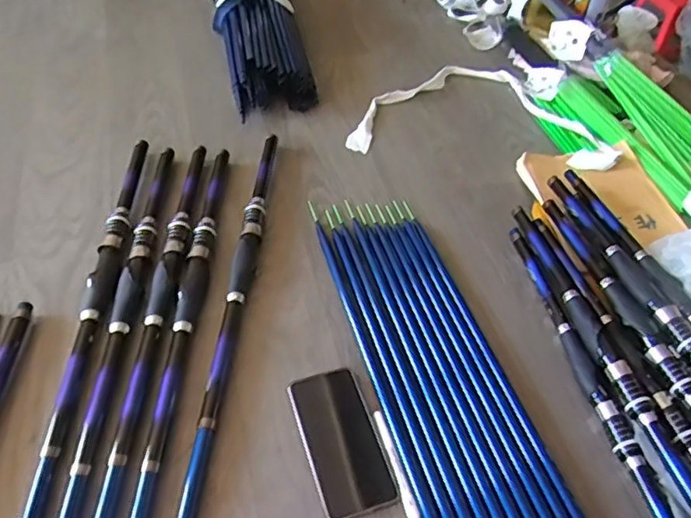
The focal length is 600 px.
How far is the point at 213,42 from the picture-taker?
1197 millimetres

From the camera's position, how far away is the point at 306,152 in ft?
3.259

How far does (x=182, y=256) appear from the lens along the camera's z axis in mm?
790

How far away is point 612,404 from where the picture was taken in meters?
0.658

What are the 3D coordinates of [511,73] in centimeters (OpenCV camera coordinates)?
(33.2, -37.1, 118.6)

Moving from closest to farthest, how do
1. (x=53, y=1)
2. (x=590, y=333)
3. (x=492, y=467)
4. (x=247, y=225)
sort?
1. (x=492, y=467)
2. (x=590, y=333)
3. (x=247, y=225)
4. (x=53, y=1)

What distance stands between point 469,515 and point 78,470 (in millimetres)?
383

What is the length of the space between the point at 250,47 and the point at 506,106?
482mm

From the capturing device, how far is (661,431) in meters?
0.616

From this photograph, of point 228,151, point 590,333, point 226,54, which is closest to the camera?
point 590,333

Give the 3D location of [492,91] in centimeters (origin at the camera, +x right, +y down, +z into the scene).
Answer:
(28.4, -32.3, 114.6)

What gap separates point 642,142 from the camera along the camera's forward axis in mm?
1007

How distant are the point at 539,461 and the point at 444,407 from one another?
11.3cm

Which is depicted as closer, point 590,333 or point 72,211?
point 590,333

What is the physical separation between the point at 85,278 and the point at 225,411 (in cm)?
26.0

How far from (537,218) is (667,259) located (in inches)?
7.34

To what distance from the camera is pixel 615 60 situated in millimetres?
1111

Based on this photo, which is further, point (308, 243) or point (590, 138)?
point (590, 138)

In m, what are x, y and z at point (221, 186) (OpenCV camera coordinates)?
(-0.180, -0.106, 0.895)

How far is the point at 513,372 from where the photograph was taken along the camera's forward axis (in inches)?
28.15

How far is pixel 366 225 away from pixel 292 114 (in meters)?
0.299

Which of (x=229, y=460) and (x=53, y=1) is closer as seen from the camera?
(x=229, y=460)

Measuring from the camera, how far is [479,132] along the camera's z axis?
104.5 centimetres
